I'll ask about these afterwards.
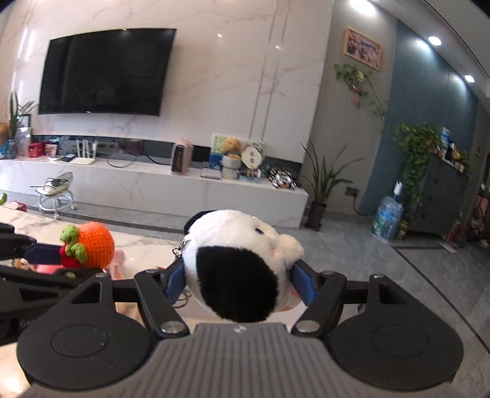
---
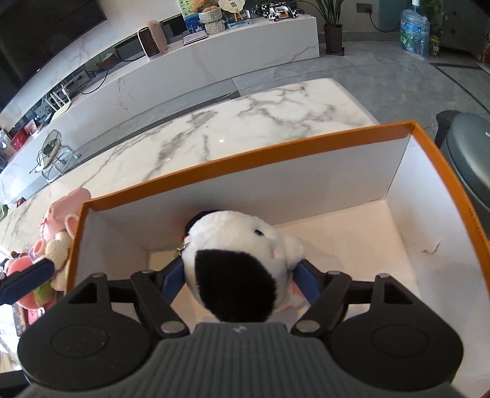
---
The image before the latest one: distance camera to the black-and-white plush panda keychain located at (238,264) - 0.3 ft
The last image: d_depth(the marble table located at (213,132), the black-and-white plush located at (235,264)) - 0.8 ft
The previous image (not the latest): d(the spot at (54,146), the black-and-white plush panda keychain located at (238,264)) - 7.4 ft
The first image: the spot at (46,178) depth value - 4.5 ft
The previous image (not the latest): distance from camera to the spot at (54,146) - 4.9 ft
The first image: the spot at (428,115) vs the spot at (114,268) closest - The spot at (114,268)
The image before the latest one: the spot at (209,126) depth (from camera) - 5.5 ft
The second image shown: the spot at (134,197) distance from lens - 0.6 ft
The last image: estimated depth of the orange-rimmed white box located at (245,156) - 0.5 ft
